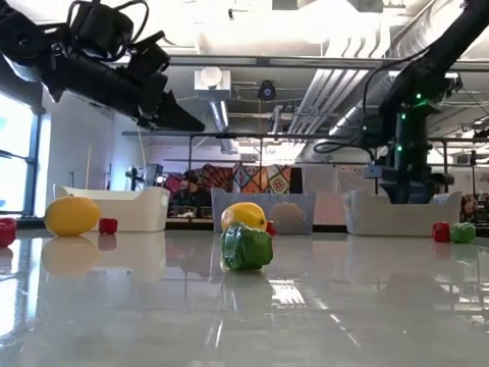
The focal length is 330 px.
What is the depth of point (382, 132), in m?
0.650
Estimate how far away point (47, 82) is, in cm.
44.2
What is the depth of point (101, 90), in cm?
45.6
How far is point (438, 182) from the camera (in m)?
0.651
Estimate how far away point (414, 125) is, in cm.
60.2
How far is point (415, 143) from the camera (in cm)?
59.4
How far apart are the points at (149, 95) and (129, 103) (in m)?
0.073
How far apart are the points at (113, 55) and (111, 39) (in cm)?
2.5
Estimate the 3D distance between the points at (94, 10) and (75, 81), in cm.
10.4
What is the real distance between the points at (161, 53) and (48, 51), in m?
0.143
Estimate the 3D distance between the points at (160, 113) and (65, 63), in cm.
13.6
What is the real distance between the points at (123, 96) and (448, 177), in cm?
58.3
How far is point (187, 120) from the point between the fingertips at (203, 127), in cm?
2.9
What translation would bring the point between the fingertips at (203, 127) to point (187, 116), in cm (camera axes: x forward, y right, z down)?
-2.1, -2.0, -1.4
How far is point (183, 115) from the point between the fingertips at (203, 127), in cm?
3.8
